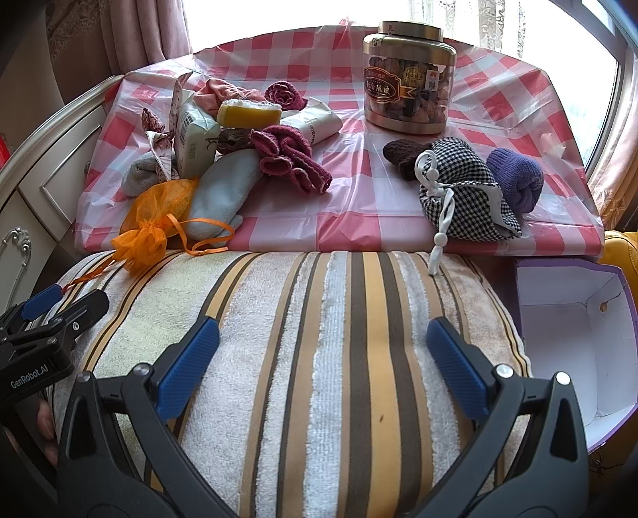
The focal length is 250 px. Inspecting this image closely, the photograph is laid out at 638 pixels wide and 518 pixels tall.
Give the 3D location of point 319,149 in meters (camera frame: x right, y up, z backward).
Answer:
(-0.004, 0.124, -0.291)

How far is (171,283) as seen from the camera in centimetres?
13.3

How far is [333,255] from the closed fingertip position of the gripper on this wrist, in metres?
0.049

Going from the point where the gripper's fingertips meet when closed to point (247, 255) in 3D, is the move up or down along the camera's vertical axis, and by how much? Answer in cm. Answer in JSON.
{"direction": "up", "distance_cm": 3.1}

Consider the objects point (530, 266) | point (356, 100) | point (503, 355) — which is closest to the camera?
point (503, 355)

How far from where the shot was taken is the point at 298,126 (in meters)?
0.265

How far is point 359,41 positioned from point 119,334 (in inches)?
28.54

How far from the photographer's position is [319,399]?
0.080 metres

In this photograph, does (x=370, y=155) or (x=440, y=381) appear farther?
(x=370, y=155)

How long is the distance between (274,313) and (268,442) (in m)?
0.063

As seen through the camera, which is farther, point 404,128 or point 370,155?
point 404,128

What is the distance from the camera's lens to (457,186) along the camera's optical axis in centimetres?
15.1

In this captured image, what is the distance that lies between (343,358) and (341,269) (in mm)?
59

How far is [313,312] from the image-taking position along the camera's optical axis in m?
0.115

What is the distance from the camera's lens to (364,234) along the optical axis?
0.654ft

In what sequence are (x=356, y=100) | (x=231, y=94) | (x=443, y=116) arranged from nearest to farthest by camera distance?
1. (x=231, y=94)
2. (x=443, y=116)
3. (x=356, y=100)

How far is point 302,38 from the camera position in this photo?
0.471 metres

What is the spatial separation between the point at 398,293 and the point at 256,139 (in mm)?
175

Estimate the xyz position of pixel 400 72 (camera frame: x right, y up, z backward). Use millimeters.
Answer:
(98, 223, -242)

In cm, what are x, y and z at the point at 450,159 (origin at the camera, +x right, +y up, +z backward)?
(9.8, 6.8, -16.1)

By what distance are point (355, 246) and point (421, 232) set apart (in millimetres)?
58

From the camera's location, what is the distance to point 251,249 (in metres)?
0.201

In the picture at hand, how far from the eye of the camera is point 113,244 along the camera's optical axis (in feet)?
0.414

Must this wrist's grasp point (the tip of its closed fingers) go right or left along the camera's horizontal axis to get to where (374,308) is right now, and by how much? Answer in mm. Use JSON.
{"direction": "right", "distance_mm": 24}

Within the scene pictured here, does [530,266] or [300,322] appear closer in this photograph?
[300,322]

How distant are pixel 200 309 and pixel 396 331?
101 millimetres

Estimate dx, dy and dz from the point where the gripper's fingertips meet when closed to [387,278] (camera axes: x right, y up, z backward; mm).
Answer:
(36, 19, -6)
